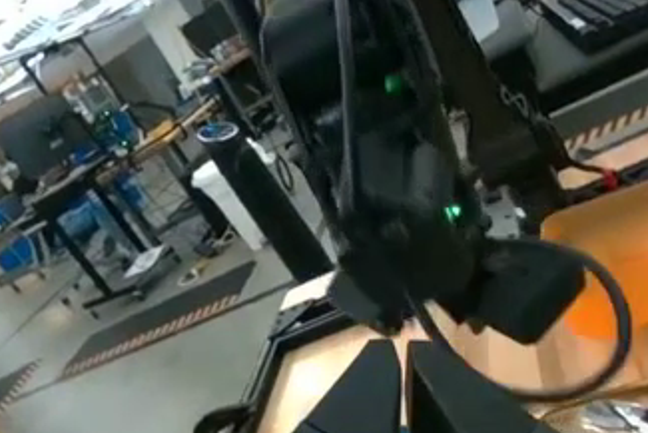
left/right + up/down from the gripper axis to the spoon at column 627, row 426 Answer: right by 182 mm, then down by 204 mm
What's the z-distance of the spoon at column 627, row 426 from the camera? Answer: 436 mm
